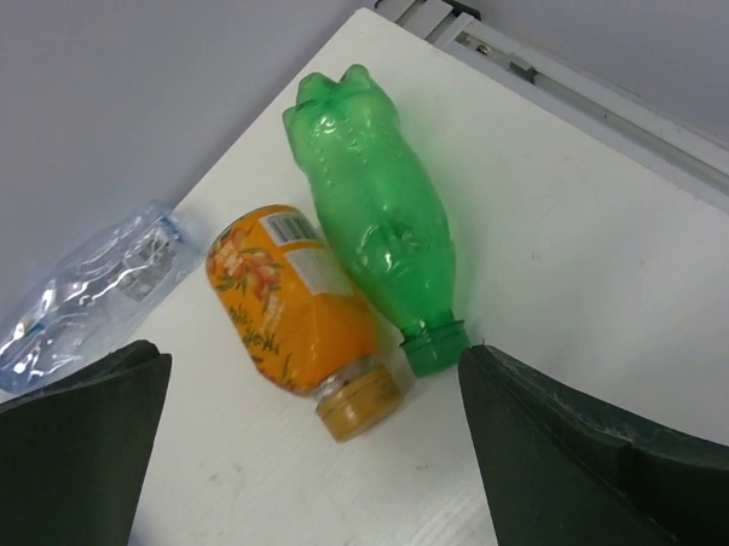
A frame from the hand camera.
Determine whether the gripper lies to the right or left of the yellow-orange cap near column 363, row 401 in image coordinates.
left

Suppose the gripper slides to the right. Is it moving away from the bottle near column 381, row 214? Yes or no?
no

When the bottle is moved to the yellow-orange cap near column 363, row 401, is the motion up or down in the image?
down

